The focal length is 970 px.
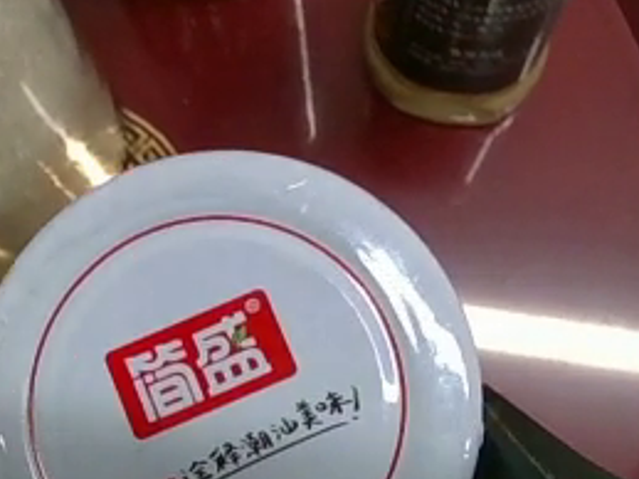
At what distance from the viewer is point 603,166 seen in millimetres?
218

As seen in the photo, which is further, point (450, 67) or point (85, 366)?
point (450, 67)

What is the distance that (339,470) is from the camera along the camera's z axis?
108 millimetres

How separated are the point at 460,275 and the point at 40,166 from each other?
0.093 m

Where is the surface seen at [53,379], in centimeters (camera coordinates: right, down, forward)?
(-3.1, 1.6, 11.0)

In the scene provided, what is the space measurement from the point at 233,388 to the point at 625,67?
0.486ft

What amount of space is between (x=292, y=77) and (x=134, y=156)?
1.59 inches

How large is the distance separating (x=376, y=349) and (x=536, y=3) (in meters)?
0.085

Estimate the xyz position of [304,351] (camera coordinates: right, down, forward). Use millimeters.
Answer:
(-2, 13, 111)

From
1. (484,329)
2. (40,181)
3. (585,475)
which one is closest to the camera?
(585,475)

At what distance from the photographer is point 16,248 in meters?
0.187

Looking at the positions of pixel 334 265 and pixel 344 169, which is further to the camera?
pixel 344 169

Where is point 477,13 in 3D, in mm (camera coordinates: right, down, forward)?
(27, -39, 171)

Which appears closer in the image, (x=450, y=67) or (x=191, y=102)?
(x=450, y=67)

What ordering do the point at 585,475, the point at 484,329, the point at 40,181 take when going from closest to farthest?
1. the point at 585,475
2. the point at 40,181
3. the point at 484,329

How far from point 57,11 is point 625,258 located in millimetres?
128

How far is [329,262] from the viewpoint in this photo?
113 millimetres

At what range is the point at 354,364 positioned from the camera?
0.363ft

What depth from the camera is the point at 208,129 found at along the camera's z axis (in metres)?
0.222

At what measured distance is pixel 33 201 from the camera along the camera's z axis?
0.177 metres

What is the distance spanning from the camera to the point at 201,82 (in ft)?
0.737

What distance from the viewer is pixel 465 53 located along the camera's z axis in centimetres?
18.6

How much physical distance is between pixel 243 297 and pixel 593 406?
118 millimetres
